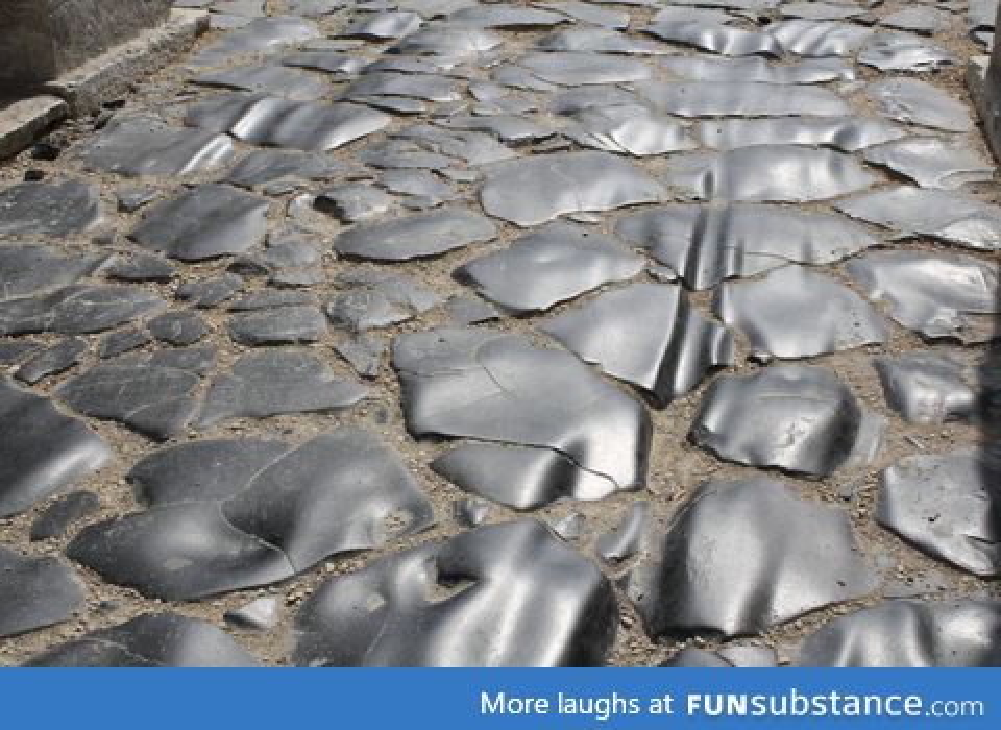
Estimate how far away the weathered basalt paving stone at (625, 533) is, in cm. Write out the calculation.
Endpoints: (597, 556), (647, 507)
Physical size ≈ 12.1 cm
Apparent size = sqrt((647 - 597)^2 + (556 - 507)^2) = 70 px
Focal length ≈ 1340 px
Distance = focal length * physical size / apparent size = 1340 * 12.1 / 70 = 231.6 cm
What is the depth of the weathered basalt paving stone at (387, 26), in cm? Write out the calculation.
Endpoints: (345, 28), (421, 25)
Physical size ≈ 28.8 cm
Apparent size = sqrt((421 - 345)^2 + (28 - 25)^2) = 76 px
Distance = focal length * physical size / apparent size = 1340 * 28.8 / 76 = 507.8 cm
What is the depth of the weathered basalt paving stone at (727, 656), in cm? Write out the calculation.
Endpoints: (662, 662), (777, 662)
Physical size ≈ 17.3 cm
Apparent size = 777 - 662 = 115 px
Distance = focal length * physical size / apparent size = 1340 * 17.3 / 115 = 201.6 cm
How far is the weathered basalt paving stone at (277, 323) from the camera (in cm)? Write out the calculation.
Endpoints: (228, 328), (327, 323)
Physical size ≈ 22.0 cm
Apparent size = sqrt((327 - 228)^2 + (328 - 323)^2) = 99 px
Distance = focal length * physical size / apparent size = 1340 * 22.0 / 99 = 297.8 cm
